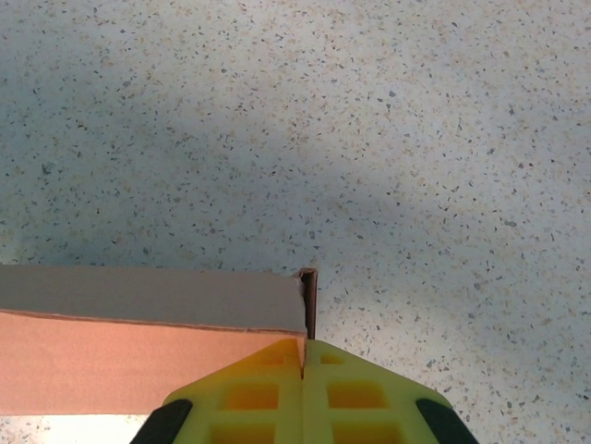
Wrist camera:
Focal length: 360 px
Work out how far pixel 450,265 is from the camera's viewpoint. about 212 mm
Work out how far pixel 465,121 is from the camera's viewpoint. about 230 mm
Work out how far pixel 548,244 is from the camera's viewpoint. about 216 mm
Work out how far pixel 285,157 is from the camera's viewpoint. about 224 mm
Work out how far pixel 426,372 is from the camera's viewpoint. about 201 mm
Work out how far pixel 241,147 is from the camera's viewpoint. about 224 mm
